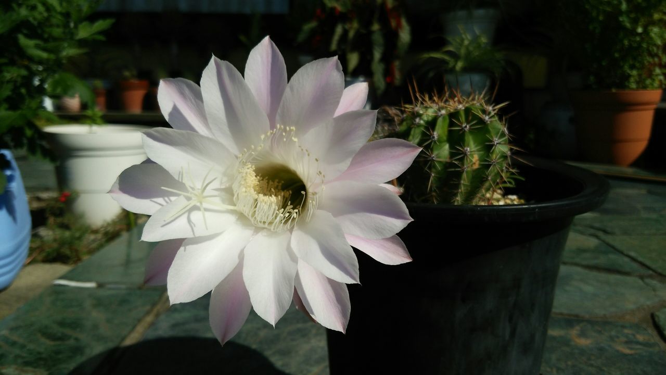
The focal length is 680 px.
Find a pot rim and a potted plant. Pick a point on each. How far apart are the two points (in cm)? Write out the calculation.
Pot rim: pixel (527, 209), depth ≈ 34.9 cm
Potted plant: pixel (466, 252), depth ≈ 36.6 cm
Offset in the image plane ≈ 3.6 cm
Depth offset = 36.6 − 34.9 = 1.7 cm
Total distance = √(offset in the image plane² + depth offset²) = √(3.6² + 1.7²) = 4.0 cm
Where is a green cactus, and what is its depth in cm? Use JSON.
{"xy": [456, 150], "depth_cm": 39.7}
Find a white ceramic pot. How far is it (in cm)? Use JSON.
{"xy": [94, 164], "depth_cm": 89.2}
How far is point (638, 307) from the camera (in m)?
0.636
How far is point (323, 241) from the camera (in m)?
0.293
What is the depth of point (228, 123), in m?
0.315
